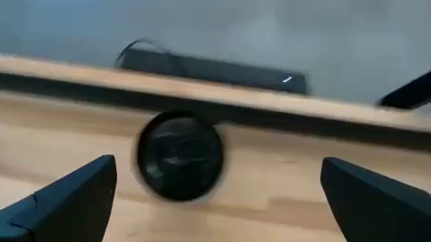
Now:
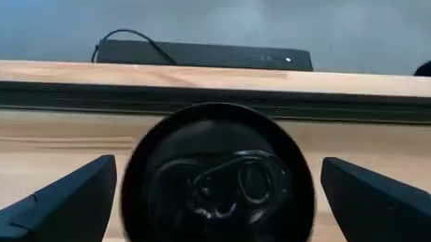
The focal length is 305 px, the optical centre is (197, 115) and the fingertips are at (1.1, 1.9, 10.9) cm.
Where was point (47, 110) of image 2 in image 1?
[84, 103]
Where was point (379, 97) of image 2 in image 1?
[345, 120]
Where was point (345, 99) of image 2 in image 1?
[315, 119]
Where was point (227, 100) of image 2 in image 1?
[226, 110]
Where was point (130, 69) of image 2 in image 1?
[148, 79]
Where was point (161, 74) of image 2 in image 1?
[172, 85]
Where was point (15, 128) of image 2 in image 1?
[61, 113]
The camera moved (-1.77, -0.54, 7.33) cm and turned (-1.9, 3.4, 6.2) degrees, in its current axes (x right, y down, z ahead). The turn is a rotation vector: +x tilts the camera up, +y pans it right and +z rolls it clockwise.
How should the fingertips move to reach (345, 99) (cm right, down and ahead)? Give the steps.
Match in image 1: (315, 119)
Lens distortion: small
Without the rotation = (315, 119) rotated by (1.9, -3.4, -6.2) degrees = (294, 97)
Shift in x = 294 - 345 = -51 px
Pixels from centre = 294 - 197 = 97 px
Depth = (focal length * move right - pixels from centre * move ahead) / shift = (305 * (-1.77) - 97 * 7.33) / (-51) = (-539.85 - 711.01) / (-51) = -1250.86 / (-51) = 24.5 cm
Right of the camera = (x - centre x) * depth / focal length = (345 - 197) * 24.5 / 305 = 11.9 cm
Down from the camera = (y - centre y) * depth / focal length = (99 - 115) * 24.5 / 305 = -1.3 cm
Offset = (right, down, depth) - fingertips = (11.9, -1.3, 24.5) - (1.1, 1.9, 10.9) = (10.8, -3.2, 13.6) cm
Would the fingertips close on that exact spot? no
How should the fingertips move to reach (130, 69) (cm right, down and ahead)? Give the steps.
Match in image 1: (148, 79)
Lens distortion: small
Without the rotation = (148, 79) rotated by (1.9, -3.4, -6.2) degrees = (125, 75)
Shift in y = 75 - 69 = 6 px, too small to triangulate
Estimated depth: about 24.8 cm
Right of the camera = (x - centre x) * depth / focal length = (130 - 197) * 24.8 / 305 = -5.4 cm
Down from the camera = (y - centre y) * depth / focal length = (69 - 115) * 24.8 / 305 = -3.7 cm
Offset = (right, down, depth) - fingertips = (-5.4, -3.7, 24.8) - (1.1, 1.9, 10.9) = (-6.5, -5.6, 13.9) cm
Would the fingertips close on that exact spot? no
